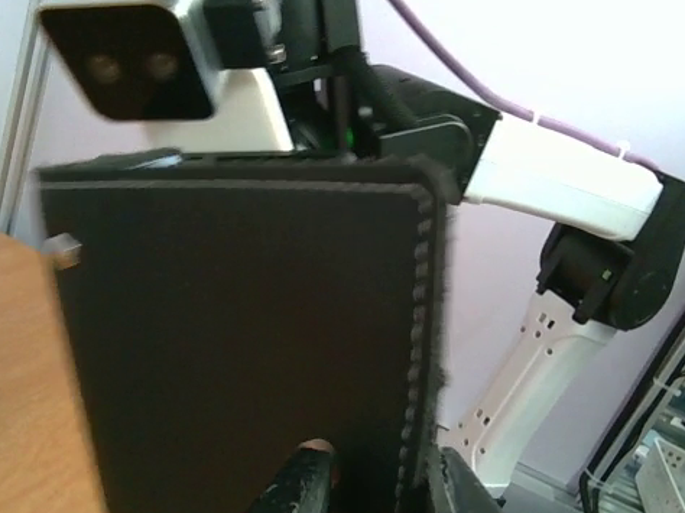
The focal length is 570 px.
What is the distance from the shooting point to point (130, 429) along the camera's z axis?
11.6 cm

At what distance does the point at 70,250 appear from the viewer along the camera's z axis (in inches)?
4.30

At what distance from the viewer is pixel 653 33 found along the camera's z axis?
0.672m

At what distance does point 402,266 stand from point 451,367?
2.597 ft

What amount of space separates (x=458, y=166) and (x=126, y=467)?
0.223m

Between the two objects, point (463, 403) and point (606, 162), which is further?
point (463, 403)

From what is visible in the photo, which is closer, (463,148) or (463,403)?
(463,148)

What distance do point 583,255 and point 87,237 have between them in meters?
0.409

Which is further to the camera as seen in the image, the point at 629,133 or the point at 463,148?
the point at 629,133

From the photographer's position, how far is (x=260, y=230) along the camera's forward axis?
0.091 metres

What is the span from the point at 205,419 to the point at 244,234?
0.039 metres

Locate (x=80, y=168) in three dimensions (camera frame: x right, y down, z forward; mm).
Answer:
(-47, -16, 105)

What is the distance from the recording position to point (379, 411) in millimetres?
89

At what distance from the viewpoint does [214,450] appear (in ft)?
0.356

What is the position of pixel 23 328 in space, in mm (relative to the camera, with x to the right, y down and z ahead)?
(-392, 89, 710)

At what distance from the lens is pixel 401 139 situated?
27.2 centimetres

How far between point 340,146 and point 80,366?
198 mm

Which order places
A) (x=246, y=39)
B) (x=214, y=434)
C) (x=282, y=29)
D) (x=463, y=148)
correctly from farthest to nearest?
(x=463, y=148)
(x=282, y=29)
(x=246, y=39)
(x=214, y=434)

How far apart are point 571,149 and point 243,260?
0.305 m

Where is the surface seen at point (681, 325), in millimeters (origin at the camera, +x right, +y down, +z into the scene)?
(460, 94, 737)

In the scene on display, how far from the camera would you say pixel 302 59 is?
25.2 centimetres

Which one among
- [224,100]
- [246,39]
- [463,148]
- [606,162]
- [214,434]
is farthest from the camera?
[606,162]

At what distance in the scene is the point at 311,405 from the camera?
9.4 cm
